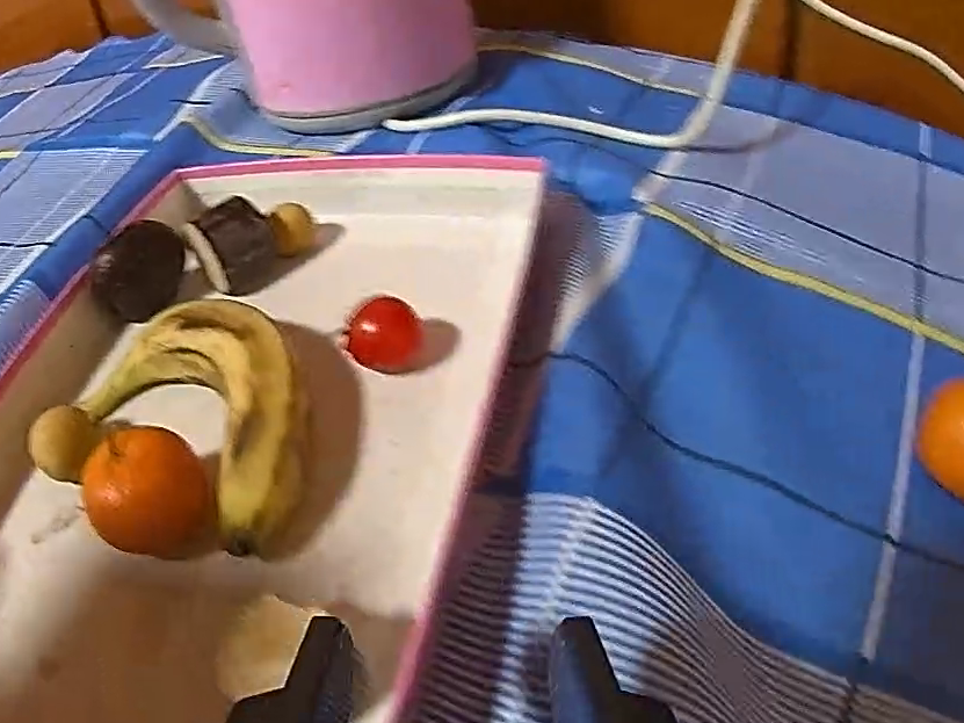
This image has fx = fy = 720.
> Measuring horizontal pixel position from the image's left edge, is the red tomato @ 384,334 nearer to that edge than the banana?
no
> Tap the dark fruit @ 139,266 on its side nearest the red tomato @ 384,334. Does it scoot right or left as the camera sees it?
left
